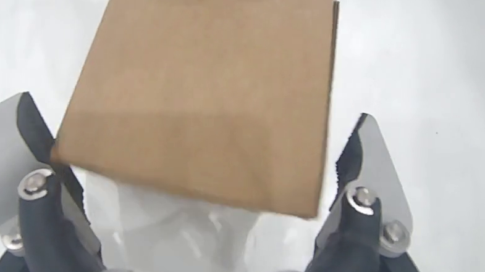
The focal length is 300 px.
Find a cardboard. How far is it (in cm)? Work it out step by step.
Location: (202, 94)
Endpoints: (85, 61), (329, 108)
Apparent size = √((329 - 85)² + (108 - 61)²) = 248 px
Actual size ≈ 7.8 cm
Distance = focal length × actual size / apparent size = 300 × 7.8 / 248 = 9.4 cm
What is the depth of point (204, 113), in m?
0.09
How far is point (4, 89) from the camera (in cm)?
17.5
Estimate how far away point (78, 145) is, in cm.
8.5
